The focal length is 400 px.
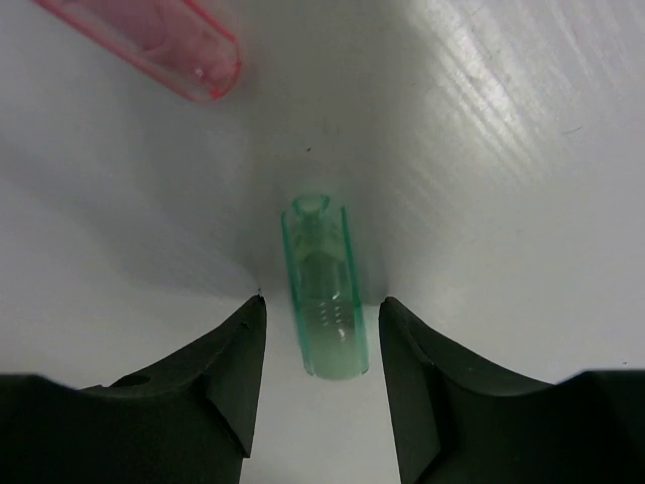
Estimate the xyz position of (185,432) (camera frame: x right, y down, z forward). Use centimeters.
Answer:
(-2.3, 3.0, 6.3)

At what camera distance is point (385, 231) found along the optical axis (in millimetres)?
133

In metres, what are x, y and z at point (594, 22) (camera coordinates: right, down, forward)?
(0.063, -0.053, 0.093)

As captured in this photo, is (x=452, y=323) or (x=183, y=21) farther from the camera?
(x=452, y=323)

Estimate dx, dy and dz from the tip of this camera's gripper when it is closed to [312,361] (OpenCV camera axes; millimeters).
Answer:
(-4, 27, 18)

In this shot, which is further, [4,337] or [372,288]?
[4,337]

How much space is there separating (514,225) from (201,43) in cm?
10.6

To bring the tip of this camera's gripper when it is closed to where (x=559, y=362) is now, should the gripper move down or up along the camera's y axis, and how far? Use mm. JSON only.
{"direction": "down", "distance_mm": 29}

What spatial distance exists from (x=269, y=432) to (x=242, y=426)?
12.8 cm

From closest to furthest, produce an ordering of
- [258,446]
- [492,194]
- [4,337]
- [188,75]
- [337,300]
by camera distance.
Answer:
[188,75]
[492,194]
[337,300]
[4,337]
[258,446]

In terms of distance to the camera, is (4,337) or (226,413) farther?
(4,337)

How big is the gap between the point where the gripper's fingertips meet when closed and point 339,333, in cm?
1.5

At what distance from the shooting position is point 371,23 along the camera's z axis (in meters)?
0.096

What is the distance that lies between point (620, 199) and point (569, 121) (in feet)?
0.112

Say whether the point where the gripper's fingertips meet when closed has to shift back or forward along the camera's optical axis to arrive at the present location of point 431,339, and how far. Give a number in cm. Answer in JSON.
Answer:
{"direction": "back", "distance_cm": 4.9}

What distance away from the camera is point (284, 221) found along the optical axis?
0.131m

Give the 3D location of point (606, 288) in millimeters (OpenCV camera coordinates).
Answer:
(102, 16, 145)

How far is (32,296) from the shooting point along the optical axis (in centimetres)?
16.0

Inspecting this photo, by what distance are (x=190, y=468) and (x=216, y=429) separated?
13mm

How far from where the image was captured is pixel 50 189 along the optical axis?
0.420 feet

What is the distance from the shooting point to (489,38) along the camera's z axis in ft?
0.316

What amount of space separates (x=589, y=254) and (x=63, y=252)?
0.615 feet

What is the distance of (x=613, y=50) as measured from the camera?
0.097 meters

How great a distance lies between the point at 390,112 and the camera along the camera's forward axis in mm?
109

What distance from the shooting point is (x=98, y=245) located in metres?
0.142

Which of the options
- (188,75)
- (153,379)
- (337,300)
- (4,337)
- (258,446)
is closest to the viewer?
(153,379)

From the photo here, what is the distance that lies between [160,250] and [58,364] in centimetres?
10.0
